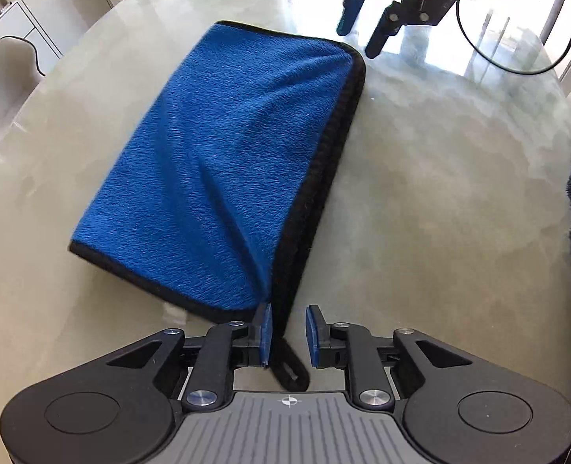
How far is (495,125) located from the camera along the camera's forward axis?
0.205 m

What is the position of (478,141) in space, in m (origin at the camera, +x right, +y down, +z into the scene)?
(0.162, -0.078, 0.201)

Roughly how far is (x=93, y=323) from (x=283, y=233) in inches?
6.51

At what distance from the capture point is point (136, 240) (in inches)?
7.38

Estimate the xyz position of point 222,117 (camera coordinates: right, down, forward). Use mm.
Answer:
(-51, -92, 219)

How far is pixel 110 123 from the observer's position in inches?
10.40

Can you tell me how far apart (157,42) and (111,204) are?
10.66 inches

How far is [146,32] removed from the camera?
0.336 meters

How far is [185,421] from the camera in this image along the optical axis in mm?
51

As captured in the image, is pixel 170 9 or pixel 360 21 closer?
pixel 360 21

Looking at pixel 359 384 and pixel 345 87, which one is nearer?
pixel 359 384

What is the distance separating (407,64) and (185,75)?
217 millimetres

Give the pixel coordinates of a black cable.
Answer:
[495, 63]

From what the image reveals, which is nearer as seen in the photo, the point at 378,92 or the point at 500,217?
the point at 500,217

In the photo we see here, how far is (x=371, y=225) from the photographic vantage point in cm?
18.6

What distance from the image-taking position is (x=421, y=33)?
0.259 meters

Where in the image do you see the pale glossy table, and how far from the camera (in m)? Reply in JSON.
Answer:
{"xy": [444, 193], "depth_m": 0.188}

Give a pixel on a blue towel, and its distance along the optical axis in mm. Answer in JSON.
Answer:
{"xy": [228, 165], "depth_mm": 199}

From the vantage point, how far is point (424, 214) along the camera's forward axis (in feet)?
0.607

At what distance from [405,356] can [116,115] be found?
337 millimetres
